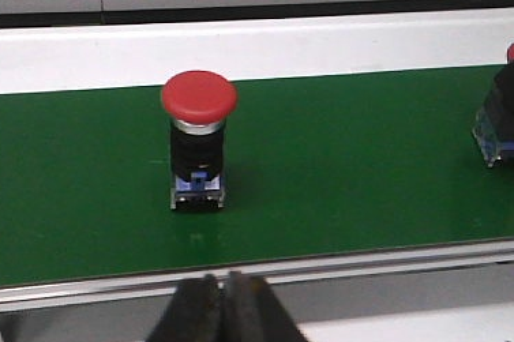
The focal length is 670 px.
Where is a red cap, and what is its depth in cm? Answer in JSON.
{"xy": [197, 97], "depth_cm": 31.0}
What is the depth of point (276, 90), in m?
0.449
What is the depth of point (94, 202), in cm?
37.6
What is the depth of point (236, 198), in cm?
38.3
